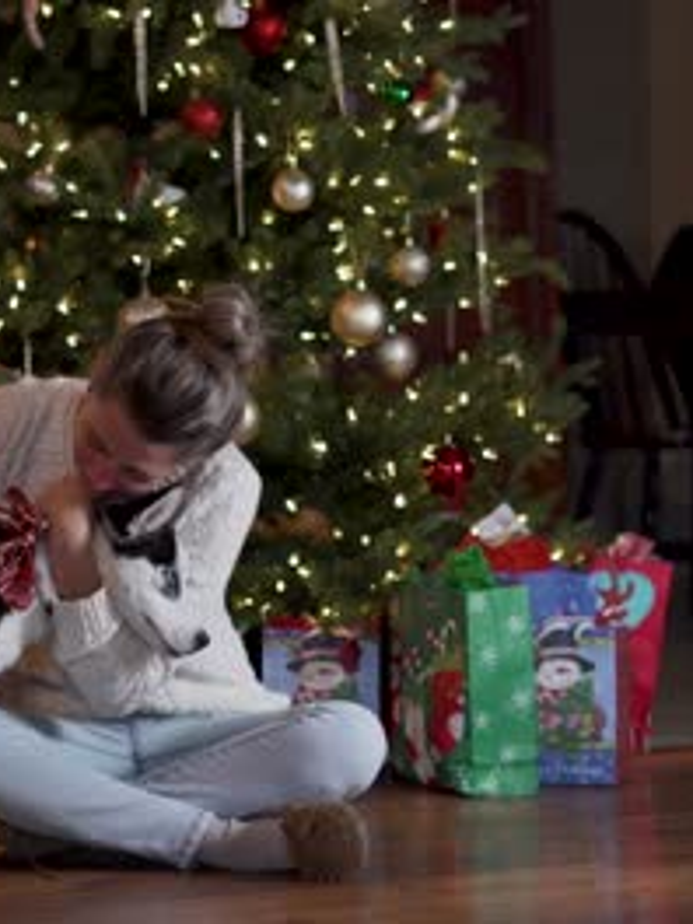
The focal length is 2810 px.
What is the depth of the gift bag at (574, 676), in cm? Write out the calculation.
Edge pixels: (563, 569), (591, 785)
Physical span: about 29.8 cm
Span in the image = sqrt((591 - 563)^2 + (785 - 569)^2) = 218 px
Distance = focal length * physical span / span in the image = 2810 * 29.8 / 218 = 384.1 cm
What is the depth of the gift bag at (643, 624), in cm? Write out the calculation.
Edge pixels: (606, 544), (649, 749)
Physical span: about 30.2 cm
Span in the image = sqrt((649 - 606)^2 + (749 - 544)^2) = 209 px
Distance = focal length * physical span / span in the image = 2810 * 30.2 / 209 = 406.0 cm
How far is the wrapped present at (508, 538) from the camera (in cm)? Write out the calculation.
Edge pixels: (491, 510), (549, 568)
Physical span: about 11.6 cm
Span in the image = sqrt((549 - 491)^2 + (568 - 510)^2) = 82 px
Distance = focal length * physical span / span in the image = 2810 * 11.6 / 82 = 397.5 cm
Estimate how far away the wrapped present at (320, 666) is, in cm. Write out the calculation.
Edge pixels: (260, 656), (381, 671)
Physical span: about 17.1 cm
Span in the image = sqrt((381 - 260)^2 + (671 - 656)^2) = 122 px
Distance = focal length * physical span / span in the image = 2810 * 17.1 / 122 = 393.9 cm
